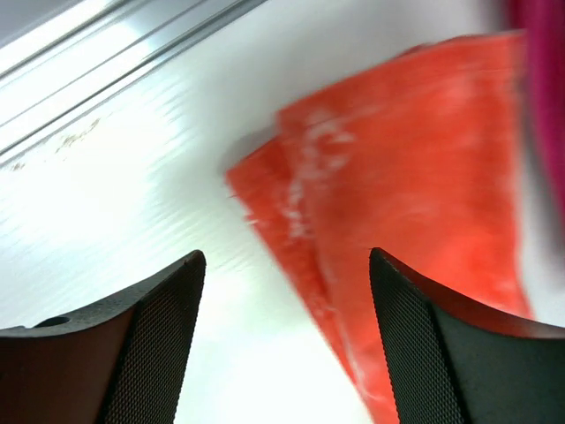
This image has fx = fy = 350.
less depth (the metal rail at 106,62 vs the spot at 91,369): the spot at 91,369
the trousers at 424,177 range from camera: 181 mm
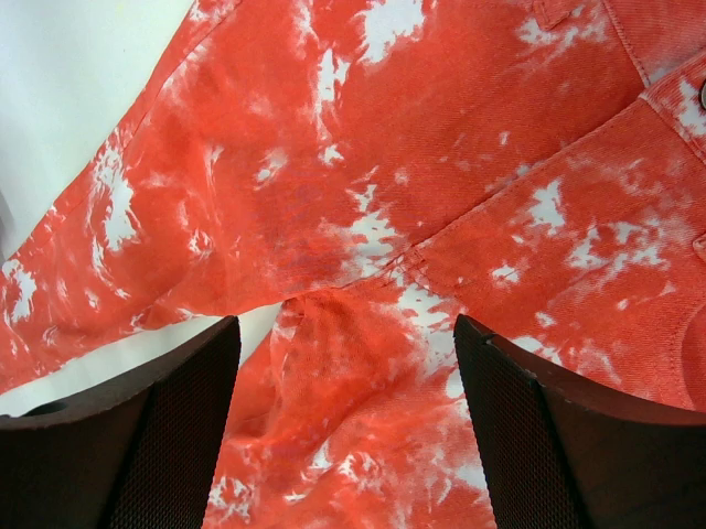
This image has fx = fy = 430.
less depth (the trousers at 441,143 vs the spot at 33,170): the trousers at 441,143
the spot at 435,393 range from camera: 232 mm
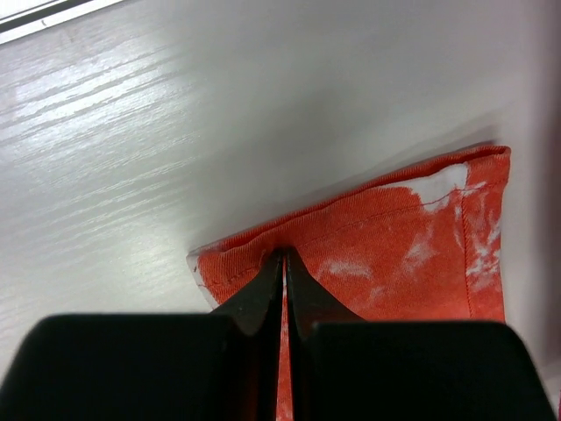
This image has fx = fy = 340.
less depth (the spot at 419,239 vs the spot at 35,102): the spot at 35,102
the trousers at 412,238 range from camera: 158 mm
